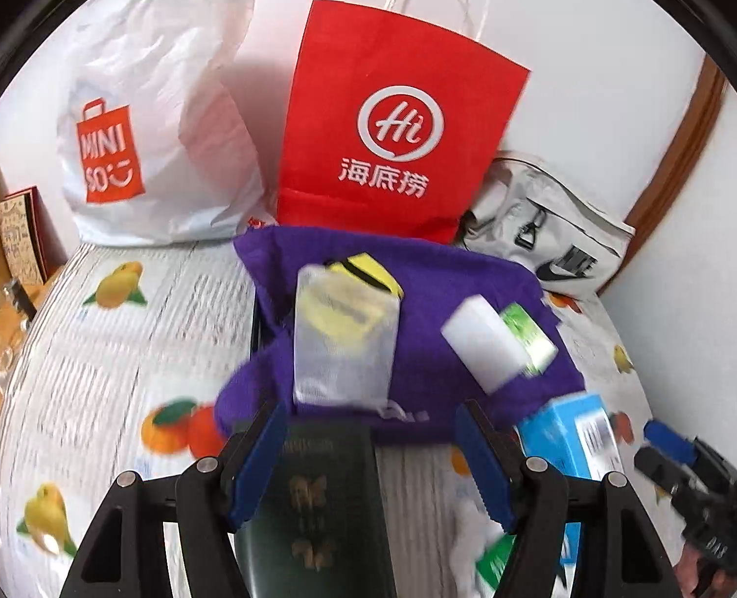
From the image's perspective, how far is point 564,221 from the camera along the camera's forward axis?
0.35 meters

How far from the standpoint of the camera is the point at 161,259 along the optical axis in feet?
0.87

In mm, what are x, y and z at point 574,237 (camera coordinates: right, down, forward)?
(297, -96, 358)

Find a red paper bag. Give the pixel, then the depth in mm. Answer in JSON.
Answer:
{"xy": [392, 120], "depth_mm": 262}

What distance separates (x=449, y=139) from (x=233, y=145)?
0.709ft

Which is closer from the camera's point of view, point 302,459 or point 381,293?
point 302,459

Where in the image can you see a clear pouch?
(344, 347)

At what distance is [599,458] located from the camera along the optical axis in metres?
0.18

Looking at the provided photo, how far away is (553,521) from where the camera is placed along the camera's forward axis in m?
0.04

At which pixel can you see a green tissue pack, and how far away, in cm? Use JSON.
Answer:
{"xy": [531, 342], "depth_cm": 28.7}

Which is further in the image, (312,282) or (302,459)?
(312,282)

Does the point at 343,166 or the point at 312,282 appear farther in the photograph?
the point at 343,166

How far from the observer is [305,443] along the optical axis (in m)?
0.14

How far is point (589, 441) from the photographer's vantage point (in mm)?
185

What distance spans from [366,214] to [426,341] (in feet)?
0.53

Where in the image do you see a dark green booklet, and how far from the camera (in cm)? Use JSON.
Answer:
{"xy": [322, 515], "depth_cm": 11.6}

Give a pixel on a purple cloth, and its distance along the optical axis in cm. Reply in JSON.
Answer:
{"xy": [455, 285], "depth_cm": 35.6}

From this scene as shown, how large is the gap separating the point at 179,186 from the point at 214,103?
0.265 ft

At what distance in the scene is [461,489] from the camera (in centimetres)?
19.7

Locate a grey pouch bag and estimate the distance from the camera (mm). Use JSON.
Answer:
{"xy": [552, 232], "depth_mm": 356}

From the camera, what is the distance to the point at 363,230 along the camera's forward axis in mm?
357

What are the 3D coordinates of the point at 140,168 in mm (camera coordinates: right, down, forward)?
(-191, -116, 182)

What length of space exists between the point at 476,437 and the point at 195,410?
0.638 ft
